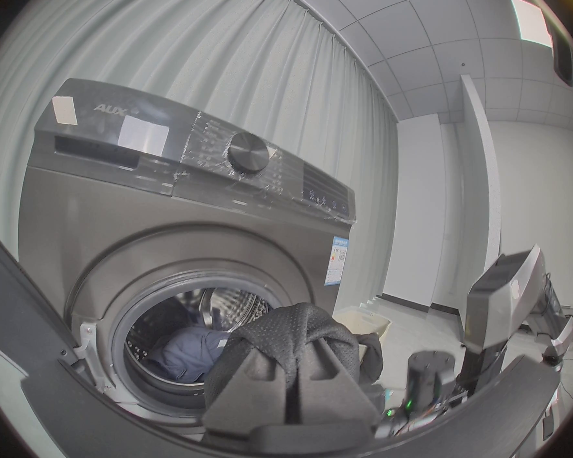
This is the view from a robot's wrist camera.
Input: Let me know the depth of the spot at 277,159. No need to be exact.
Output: The spot at 277,159 has a depth from the camera of 0.26 m.
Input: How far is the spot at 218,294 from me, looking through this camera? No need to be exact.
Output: Looking through the camera, the spot at 218,294 is about 0.52 m away.
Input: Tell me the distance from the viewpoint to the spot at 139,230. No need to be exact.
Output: The camera sees the spot at 139,230 at a depth of 0.16 m.
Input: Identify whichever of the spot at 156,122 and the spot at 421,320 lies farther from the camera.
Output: Of the spot at 156,122 and the spot at 421,320, the one with the larger depth is the spot at 421,320.
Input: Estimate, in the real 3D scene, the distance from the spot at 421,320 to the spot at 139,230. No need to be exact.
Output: The spot at 139,230 lies at a distance from the spot at 421,320 of about 2.40 m.
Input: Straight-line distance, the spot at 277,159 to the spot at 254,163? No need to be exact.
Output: As the crow flies, the spot at 277,159 to the spot at 254,163 is 0.06 m.
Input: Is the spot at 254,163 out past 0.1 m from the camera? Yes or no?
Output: Yes.
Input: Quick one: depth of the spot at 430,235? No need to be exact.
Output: The spot at 430,235 is at a depth of 1.82 m.
